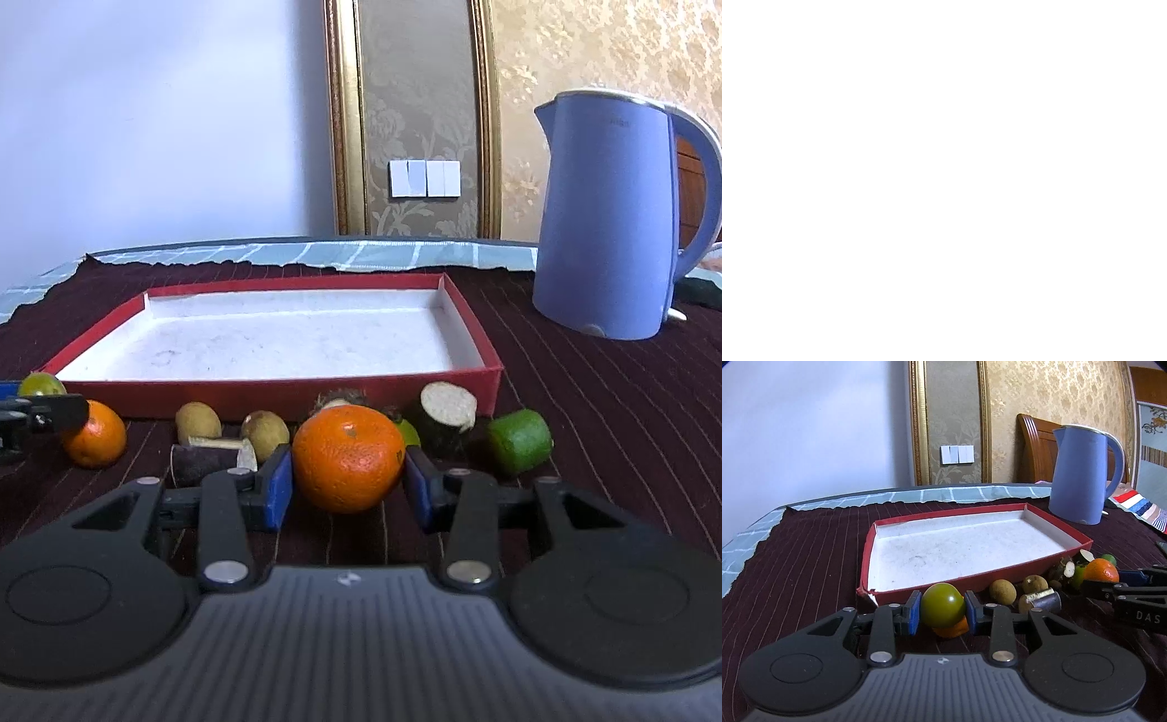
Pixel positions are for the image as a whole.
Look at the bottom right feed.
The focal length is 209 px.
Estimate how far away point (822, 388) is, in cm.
63.2
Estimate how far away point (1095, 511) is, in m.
0.387
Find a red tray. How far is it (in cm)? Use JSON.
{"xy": [972, 580], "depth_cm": 21.0}
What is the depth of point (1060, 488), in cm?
41.9
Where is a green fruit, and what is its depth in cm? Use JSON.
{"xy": [942, 604], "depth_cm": 12.8}
